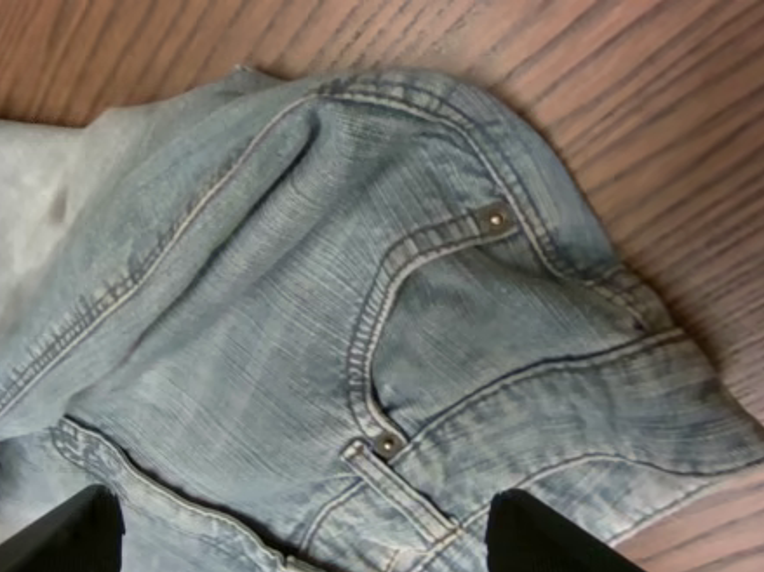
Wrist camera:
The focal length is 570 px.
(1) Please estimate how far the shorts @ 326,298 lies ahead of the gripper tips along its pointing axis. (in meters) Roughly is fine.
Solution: about 0.11 meters
